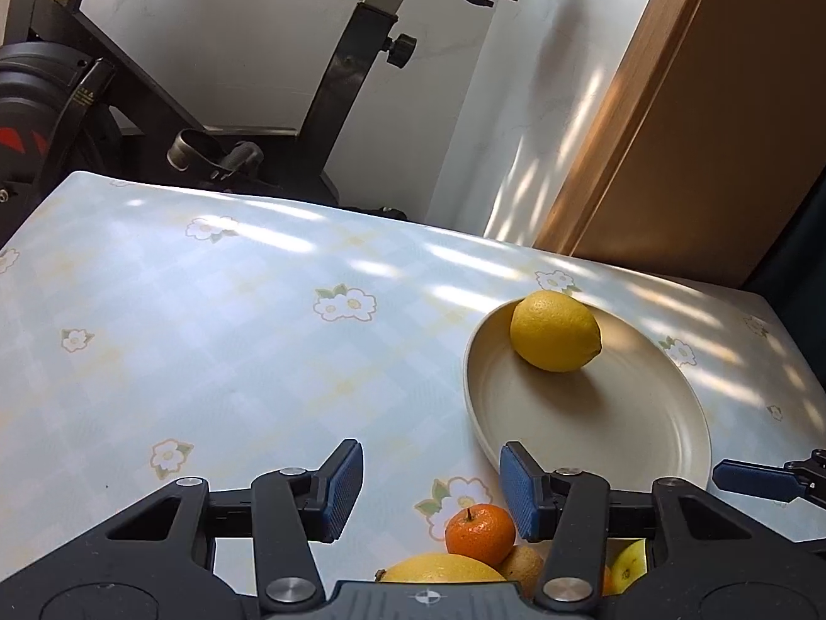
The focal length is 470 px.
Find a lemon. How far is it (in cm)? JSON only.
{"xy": [554, 332], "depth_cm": 30.2}
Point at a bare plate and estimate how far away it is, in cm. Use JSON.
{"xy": [624, 418], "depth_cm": 32.3}
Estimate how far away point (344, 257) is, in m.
0.37
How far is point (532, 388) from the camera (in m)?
0.32
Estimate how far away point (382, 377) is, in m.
0.30
